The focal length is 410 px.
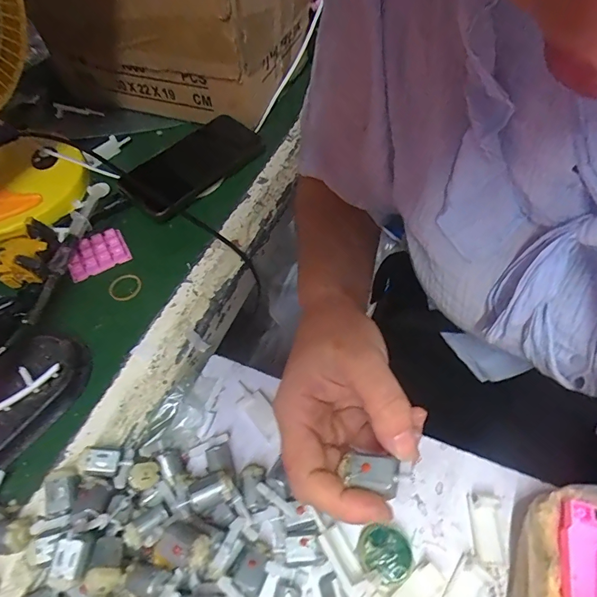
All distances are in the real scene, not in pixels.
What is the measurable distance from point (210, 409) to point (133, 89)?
0.453 metres

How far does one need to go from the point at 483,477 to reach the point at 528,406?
0.842 ft

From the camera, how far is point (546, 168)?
0.654 feet

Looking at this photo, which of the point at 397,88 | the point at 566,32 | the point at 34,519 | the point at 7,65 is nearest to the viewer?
the point at 566,32

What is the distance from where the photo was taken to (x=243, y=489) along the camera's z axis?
0.927 feet

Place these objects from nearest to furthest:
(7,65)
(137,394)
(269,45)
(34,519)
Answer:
1. (34,519)
2. (137,394)
3. (7,65)
4. (269,45)

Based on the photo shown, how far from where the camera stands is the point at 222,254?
0.408 metres

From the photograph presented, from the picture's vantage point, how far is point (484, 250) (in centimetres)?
25.7

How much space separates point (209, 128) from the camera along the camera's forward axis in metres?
0.507

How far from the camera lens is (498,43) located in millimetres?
187

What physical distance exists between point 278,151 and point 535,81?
13.51 inches

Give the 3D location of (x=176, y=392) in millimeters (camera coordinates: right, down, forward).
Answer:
(-97, 75, 327)

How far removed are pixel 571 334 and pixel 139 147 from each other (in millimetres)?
527

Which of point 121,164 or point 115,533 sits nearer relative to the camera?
point 115,533

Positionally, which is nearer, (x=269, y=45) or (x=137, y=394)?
(x=137, y=394)

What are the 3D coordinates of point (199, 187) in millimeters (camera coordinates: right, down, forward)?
(-110, -123, 458)

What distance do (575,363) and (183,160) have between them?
0.441m

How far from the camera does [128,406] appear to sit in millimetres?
319

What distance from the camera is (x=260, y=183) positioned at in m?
0.463

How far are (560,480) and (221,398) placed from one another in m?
0.395

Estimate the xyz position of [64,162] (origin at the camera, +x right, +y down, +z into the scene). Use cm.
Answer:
(-27.3, -15.8, 48.0)

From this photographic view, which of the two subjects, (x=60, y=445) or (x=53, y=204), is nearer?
(x=60, y=445)

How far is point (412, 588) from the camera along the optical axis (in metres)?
0.251
